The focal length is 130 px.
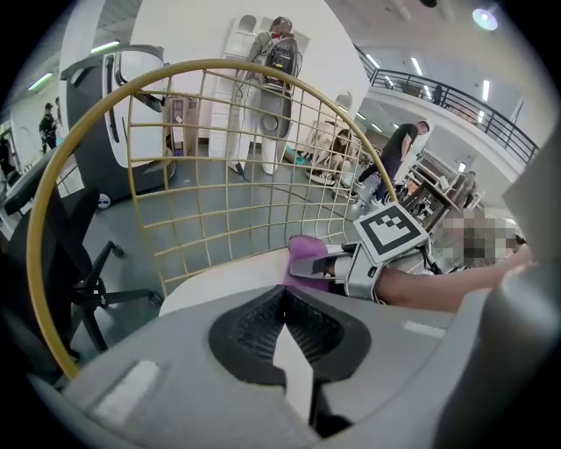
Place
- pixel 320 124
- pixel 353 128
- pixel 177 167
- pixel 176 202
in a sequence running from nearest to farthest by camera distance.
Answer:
pixel 353 128 → pixel 176 202 → pixel 177 167 → pixel 320 124

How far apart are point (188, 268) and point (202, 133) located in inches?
75.61

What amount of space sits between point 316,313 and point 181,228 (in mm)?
867

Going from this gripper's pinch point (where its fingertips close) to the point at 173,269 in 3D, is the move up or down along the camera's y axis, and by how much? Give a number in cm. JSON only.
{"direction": "down", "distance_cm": 18.2}

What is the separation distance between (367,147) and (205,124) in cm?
206.3

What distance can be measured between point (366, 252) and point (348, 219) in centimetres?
132.9

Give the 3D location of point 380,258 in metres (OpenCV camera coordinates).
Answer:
(0.095, 0.036, 0.107)

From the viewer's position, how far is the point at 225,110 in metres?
1.087

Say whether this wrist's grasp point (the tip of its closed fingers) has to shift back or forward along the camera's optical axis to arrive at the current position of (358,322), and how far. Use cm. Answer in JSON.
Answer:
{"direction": "back", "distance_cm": 5.7}

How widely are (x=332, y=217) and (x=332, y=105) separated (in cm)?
115.4

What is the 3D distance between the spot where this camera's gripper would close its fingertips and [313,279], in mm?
75

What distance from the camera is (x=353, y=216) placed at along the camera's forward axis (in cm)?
140.2

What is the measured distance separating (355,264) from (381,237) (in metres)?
0.040

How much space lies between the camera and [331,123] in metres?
1.882

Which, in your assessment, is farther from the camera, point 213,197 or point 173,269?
point 213,197

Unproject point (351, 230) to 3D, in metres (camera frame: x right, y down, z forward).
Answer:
(0.681, 0.088, 1.197)

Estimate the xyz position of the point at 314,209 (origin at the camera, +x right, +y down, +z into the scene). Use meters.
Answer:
(0.313, -0.116, 1.250)

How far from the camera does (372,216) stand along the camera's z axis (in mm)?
143

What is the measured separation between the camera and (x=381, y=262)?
10.6cm

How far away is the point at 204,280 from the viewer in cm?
16.9

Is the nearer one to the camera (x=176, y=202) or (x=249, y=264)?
(x=249, y=264)

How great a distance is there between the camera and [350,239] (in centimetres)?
109.1

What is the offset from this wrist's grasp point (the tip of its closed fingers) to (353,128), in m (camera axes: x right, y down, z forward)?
(0.140, -0.244, 0.110)

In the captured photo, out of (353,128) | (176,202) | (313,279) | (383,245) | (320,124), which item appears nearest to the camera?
(383,245)

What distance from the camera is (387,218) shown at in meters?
0.128

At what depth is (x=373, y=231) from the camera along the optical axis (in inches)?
5.12

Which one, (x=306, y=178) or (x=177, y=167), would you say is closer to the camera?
(x=177, y=167)
